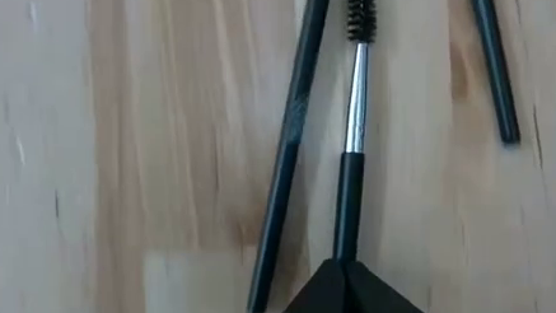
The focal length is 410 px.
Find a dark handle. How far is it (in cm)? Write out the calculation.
Pixel: (351, 167)
Edges: (344, 262), (353, 153)
Apparent size = sqrt((353 - 344)^2 + (262 - 153)^2) = 109 px
True size: about 2.0 cm
Depth = focal length * true size / apparent size = 410 * 2.0 / 109 = 7.5 cm
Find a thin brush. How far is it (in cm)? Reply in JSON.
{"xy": [349, 201], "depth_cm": 7.5}
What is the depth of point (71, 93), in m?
0.068
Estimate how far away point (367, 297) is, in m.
0.071
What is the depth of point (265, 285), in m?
0.072
